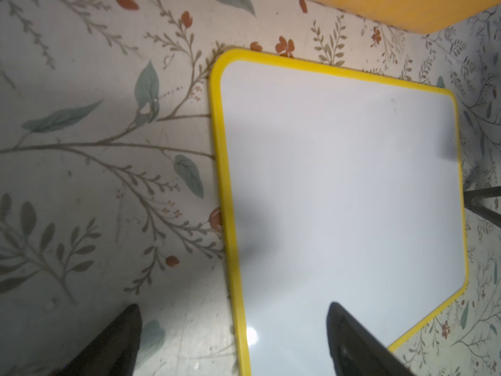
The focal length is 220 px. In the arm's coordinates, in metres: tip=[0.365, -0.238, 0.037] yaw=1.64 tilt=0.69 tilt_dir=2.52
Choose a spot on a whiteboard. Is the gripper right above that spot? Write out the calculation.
Whiteboard: pixel (338, 150)
Where the gripper would land: (213, 296)
Offset right in the image ≈ 0.097 m
Offset up in the image ≈ 0.082 m
Image right, in the arm's axes = (cos(yaw), sin(yaw)) = (cos(1.64), sin(1.64)) = (-0.069, 0.998)
Image up, in the arm's axes = (-sin(yaw), cos(yaw)) = (-0.998, -0.069)
Move = offset right × image right + offset up × image up = 0.097 × (-0.069, 0.998) + 0.082 × (-0.998, -0.069) = (-0.089, 0.091) m
Target = tip + move = (0.365, -0.238) + (-0.089, 0.091) = (0.276, -0.147) m
Length of the move = √((-0.089)² + 0.091²) = 0.127 m
Lined up (within 0.02 m)? 0.127 ≥ 0.02, so no
